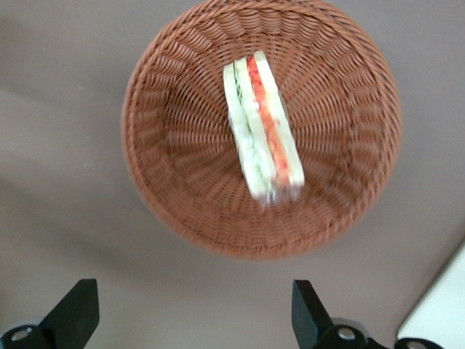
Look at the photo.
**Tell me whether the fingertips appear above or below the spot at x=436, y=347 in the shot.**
Above.

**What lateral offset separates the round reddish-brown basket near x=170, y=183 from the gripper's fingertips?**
Left by 0.051 m.

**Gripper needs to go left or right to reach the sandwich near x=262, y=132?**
Right.

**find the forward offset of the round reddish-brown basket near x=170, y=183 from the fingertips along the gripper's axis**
0.251 m.

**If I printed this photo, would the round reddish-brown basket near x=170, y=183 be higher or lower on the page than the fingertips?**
Higher.

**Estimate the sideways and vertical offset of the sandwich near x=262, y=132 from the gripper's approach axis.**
Right by 0.050 m and up by 0.070 m.

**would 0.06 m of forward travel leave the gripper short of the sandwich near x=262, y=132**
Yes.

